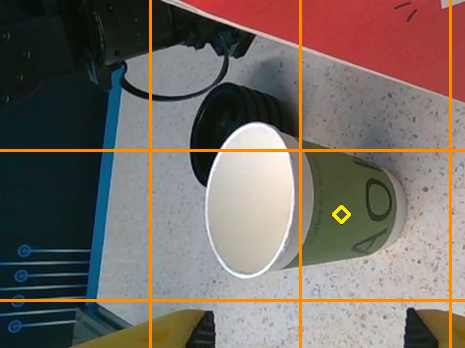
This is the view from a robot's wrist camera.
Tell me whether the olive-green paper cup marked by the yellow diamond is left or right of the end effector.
right

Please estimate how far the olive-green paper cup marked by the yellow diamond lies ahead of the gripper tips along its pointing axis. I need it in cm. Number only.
16.8

